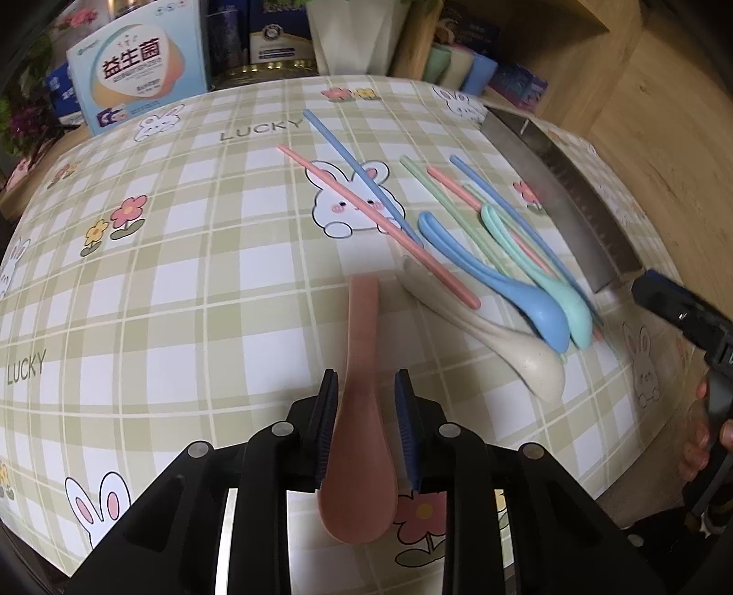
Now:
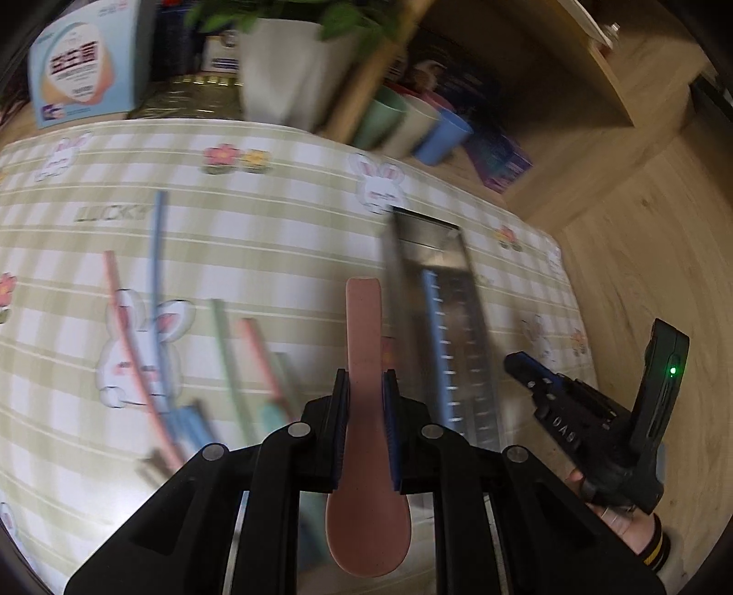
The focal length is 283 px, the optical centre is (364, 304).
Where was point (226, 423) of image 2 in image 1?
[456, 231]
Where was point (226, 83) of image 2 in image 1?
[281, 66]
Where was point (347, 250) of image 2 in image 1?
[468, 136]
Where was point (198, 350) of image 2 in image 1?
[408, 187]
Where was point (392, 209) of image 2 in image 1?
[486, 106]
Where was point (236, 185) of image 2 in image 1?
[363, 106]
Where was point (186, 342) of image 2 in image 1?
[393, 183]
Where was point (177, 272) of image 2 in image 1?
[358, 147]
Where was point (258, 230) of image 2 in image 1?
[403, 125]
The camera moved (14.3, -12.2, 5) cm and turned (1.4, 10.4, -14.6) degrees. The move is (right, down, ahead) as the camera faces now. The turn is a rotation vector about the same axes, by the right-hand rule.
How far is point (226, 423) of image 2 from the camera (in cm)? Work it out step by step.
Same point in image 1: (456, 231)
Lens distortion: too large to triangulate
Depth by eye ~ 17.0 cm
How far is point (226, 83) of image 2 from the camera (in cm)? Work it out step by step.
Same point in image 1: (281, 66)
Lens distortion: too large to triangulate
Depth by eye ~ 36.4 cm
